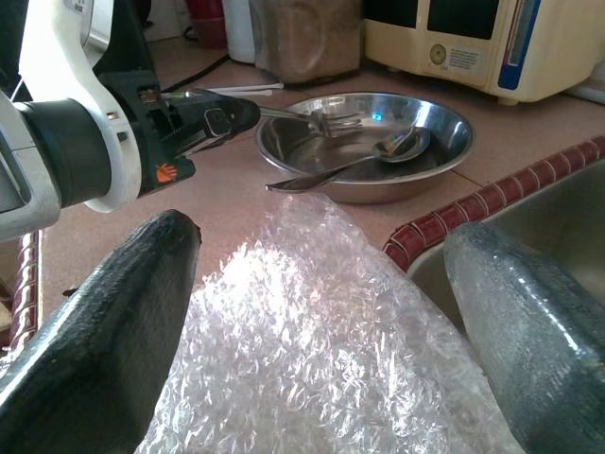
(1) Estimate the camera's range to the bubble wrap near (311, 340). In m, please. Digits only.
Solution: 0.142
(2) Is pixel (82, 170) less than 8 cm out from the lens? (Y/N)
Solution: N
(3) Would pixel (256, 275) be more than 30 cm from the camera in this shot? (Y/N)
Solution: N
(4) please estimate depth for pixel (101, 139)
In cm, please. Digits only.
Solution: 16.6
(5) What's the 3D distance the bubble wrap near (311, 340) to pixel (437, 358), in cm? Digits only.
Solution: 4.5
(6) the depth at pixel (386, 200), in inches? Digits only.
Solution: 10.0
